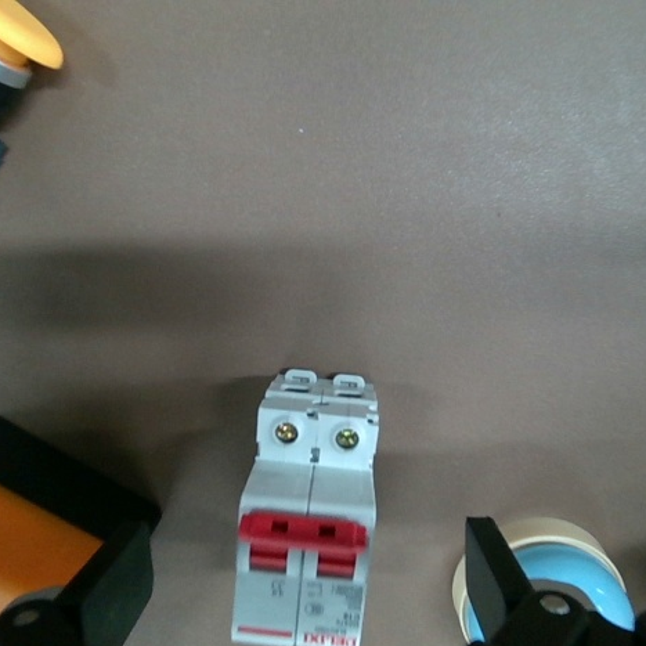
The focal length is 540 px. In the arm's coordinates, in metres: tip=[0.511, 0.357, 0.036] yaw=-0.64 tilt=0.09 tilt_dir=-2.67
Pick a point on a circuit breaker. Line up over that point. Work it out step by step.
Circuit breaker: pixel (309, 540)
Where the gripper would land: (308, 529)
Error right in the image ≈ 0.004 m
Error up in the image ≈ 0.017 m, after correcting for the viewing angle (in raw pixels, the point is below the landing spot)
Image right, in the arm's axes = (cos(yaw), sin(yaw)) = (cos(-0.64), sin(-0.64)) = (0.802, -0.597)
Image up, in the arm's axes = (-sin(yaw), cos(yaw)) = (0.597, 0.802)
Move = error right × image right + error up × image up = 0.004 × (0.802, -0.597) + 0.017 × (0.597, 0.802) = (0.013, 0.011) m
Goal = tip + move = (0.511, 0.357) + (0.013, 0.011) = (0.524, 0.368) m
Distance to move = √(0.013² + 0.011²) = 0.017 m
Lined up to begin with (within 0.02 m)? 0.017 < 0.02, so yes
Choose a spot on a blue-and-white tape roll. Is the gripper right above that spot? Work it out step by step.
Blue-and-white tape roll: pixel (549, 562)
Where the gripper would land: (308, 529)
Error right in the image ≈ 0.082 m
Error up in the image ≈ -0.024 m
Image right, in the arm's axes = (cos(yaw), sin(yaw)) = (cos(-0.64), sin(-0.64)) = (0.802, -0.597)
Image up, in the arm's axes = (-sin(yaw), cos(yaw)) = (0.597, 0.802)
Move = error right × image right + error up × image up = 0.082 × (0.802, -0.597) + (-0.024) × (0.597, 0.802) = (0.051, -0.068) m
Goal = tip + move = (0.511, 0.357) + (0.051, -0.068) = (0.562, 0.289) m
Distance to move = √(0.051² + (-0.068)²) = 0.085 m
Lined up (within 0.02 m)? 0.085 ≥ 0.02, so no
